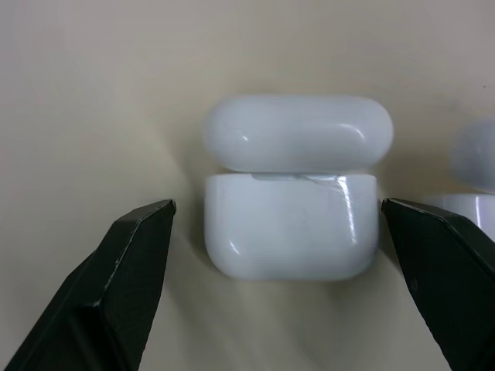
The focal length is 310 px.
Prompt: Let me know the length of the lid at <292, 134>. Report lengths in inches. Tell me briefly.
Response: The estimated length of the lid at <292, 134> is 2.0 in.

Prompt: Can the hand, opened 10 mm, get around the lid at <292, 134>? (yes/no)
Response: No.

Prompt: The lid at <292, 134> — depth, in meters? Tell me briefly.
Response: From the viewpoint of this photo, the lid at <292, 134> is 0.077 m away.

